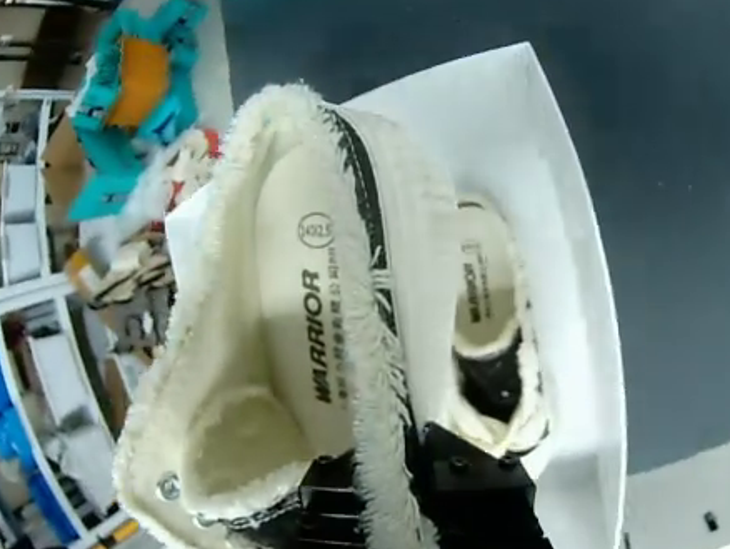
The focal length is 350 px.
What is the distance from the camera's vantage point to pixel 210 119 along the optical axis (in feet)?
4.86

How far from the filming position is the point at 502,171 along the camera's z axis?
27.3cm

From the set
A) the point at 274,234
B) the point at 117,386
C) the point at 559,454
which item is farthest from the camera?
the point at 117,386

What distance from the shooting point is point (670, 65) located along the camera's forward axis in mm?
186

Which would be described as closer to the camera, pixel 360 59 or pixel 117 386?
pixel 360 59

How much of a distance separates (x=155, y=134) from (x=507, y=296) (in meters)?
1.82

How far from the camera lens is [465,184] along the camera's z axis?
28.8 centimetres

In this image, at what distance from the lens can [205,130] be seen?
1.44 metres

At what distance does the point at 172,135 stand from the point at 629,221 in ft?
5.94

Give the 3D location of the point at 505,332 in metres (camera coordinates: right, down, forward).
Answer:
(0.094, 0.039, 0.220)

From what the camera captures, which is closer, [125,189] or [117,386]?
[125,189]

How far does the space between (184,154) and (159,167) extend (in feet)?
0.51

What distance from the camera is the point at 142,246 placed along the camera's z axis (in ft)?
4.69

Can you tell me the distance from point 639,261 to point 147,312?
62.13 inches

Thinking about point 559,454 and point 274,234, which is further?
point 559,454

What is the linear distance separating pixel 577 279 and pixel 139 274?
1.58m

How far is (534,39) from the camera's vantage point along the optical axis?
0.801ft

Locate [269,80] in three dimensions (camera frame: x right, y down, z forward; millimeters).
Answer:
(-123, -235, 374)

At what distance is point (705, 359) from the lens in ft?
0.67

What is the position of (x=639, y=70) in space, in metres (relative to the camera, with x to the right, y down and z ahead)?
(0.233, -0.192, 0.204)

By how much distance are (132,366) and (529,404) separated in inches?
77.99

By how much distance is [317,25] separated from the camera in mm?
337

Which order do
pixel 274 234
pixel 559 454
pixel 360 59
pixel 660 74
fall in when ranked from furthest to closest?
1. pixel 360 59
2. pixel 559 454
3. pixel 660 74
4. pixel 274 234
